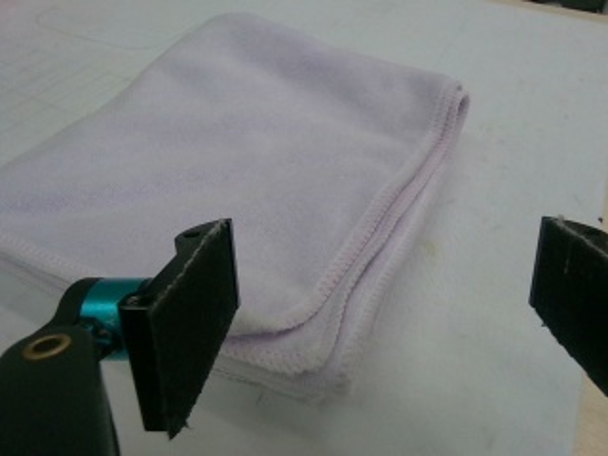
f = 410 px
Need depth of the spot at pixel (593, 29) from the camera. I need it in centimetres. About 33 cm.
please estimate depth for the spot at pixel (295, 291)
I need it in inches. 6 in from the camera.
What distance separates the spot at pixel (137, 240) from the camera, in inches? 7 in, roughly.
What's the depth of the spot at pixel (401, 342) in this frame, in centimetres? Maybe 16 cm.
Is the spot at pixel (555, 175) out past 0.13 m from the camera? Yes
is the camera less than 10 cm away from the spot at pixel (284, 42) No
